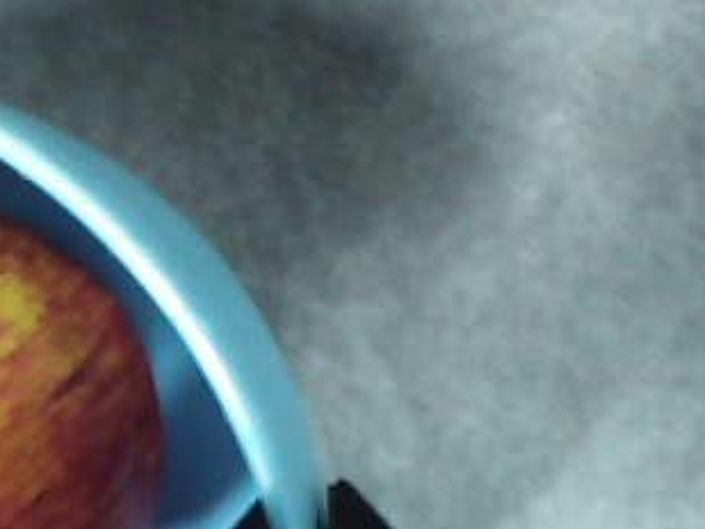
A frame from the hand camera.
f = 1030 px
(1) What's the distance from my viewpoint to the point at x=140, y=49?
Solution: Maybe 6.1 inches.
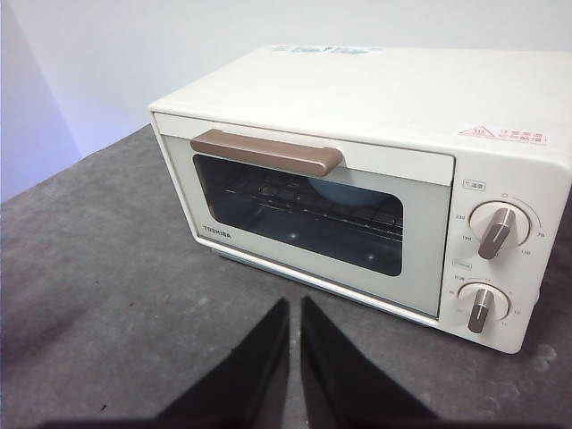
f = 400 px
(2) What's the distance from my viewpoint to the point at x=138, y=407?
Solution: Maybe 14.3 inches.
